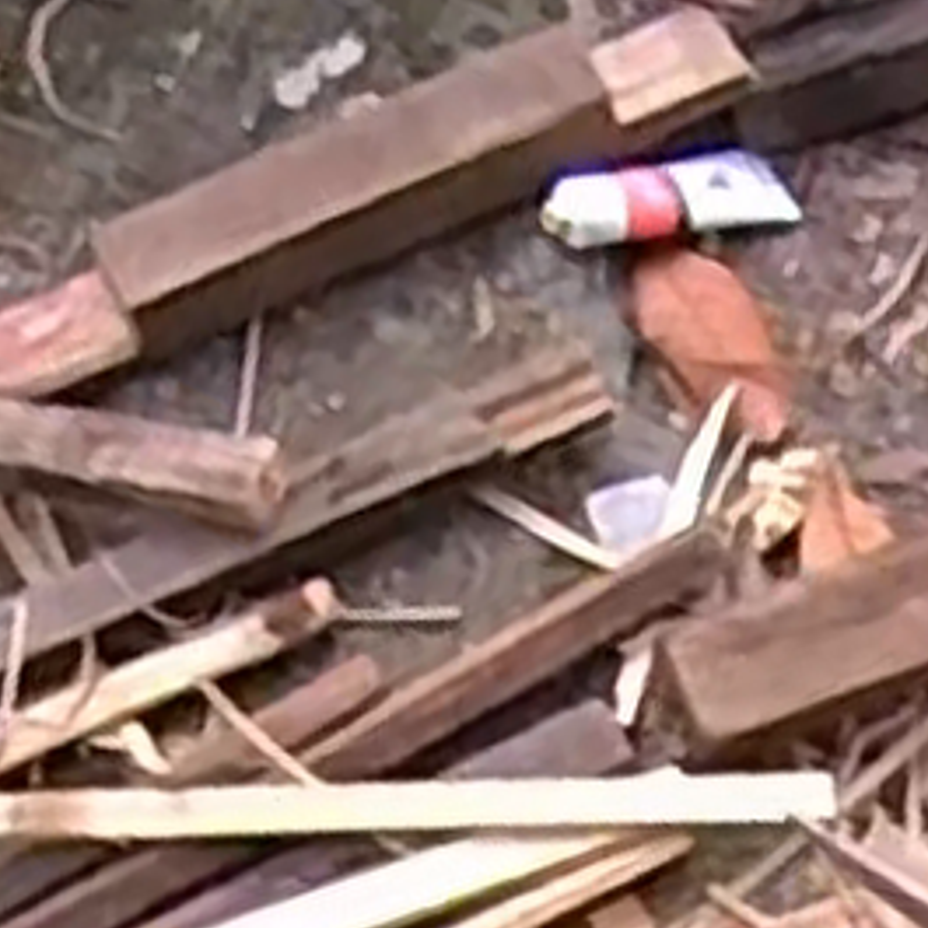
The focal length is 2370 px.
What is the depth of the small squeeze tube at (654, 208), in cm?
119.8
